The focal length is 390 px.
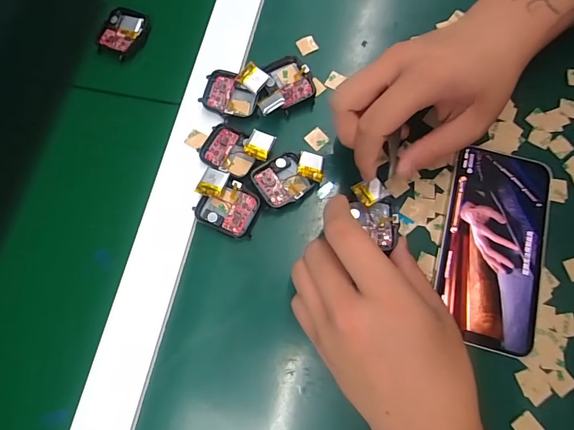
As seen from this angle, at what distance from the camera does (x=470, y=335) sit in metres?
0.267

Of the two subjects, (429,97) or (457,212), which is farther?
(457,212)

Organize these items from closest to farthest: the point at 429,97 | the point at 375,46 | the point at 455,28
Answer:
the point at 429,97, the point at 455,28, the point at 375,46

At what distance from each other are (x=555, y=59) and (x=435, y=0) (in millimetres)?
114

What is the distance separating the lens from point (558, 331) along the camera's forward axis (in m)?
0.276

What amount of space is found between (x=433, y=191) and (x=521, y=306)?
100mm

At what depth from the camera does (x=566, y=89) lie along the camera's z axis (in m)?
0.331

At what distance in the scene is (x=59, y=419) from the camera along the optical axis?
26.5cm

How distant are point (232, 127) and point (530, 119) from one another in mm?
243

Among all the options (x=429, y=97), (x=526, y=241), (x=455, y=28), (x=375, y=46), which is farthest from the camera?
(x=375, y=46)

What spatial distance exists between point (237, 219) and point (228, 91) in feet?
0.354

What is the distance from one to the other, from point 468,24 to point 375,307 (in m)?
0.195

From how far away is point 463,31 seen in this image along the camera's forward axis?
0.254 m

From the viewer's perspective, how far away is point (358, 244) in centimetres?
21.2

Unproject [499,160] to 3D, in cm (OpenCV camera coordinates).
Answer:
(16.3, -4.2, 30.3)

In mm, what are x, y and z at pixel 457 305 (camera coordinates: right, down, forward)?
(118, 63, 272)

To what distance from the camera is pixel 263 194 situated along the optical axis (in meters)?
0.293

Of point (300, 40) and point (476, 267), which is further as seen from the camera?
point (300, 40)

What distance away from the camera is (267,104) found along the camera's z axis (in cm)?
30.2

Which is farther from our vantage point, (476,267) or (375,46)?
(375,46)

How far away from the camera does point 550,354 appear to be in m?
0.273

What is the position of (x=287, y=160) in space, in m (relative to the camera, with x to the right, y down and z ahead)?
(0.000, -0.042, 0.304)

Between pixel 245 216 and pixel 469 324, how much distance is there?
0.173 m
